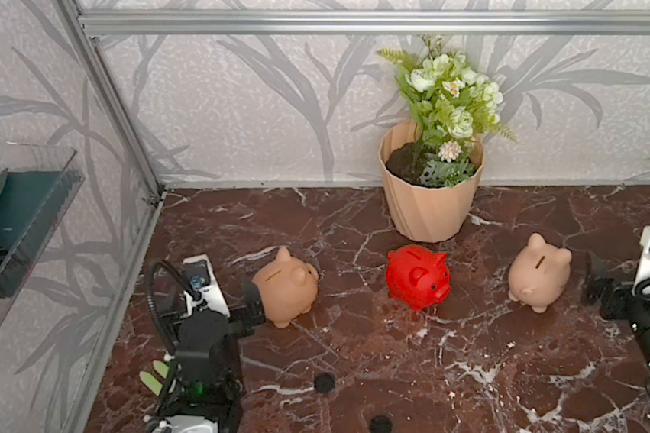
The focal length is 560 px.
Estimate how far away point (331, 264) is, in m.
1.098
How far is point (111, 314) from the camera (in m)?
1.082
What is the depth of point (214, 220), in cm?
117.4
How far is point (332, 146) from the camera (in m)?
1.200
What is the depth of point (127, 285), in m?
1.120
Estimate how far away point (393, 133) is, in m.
1.092
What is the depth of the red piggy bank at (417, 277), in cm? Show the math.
Edges: (385, 277), (449, 277)
True size ≈ 11.1 cm
Size in the image = 449 − 385 = 64 px
Depth = focal length × true size ÷ size in the image = 560 × 11.1 ÷ 64 = 97.1 cm
